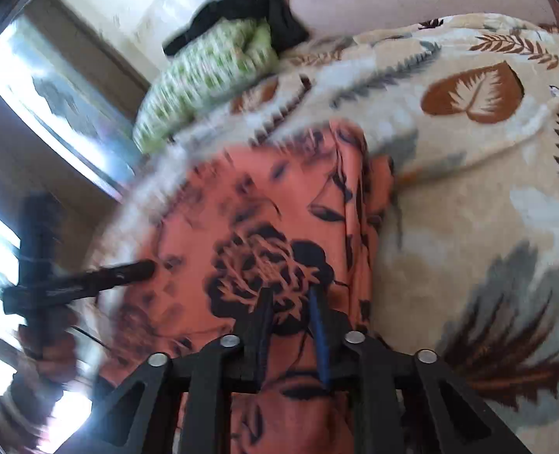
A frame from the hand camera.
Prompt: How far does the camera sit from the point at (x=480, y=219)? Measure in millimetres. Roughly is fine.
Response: 114 millimeters

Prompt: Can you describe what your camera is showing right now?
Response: A reddish floral cloth lies on a beige leaf-patterned fabric surface, with dark gripper fingers in the foreground and other patterned cloth behind.

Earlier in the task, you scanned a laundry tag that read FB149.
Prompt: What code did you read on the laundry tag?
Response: FB149

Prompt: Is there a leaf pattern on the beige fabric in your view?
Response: Yes, the beige fabric has a leaf pattern.

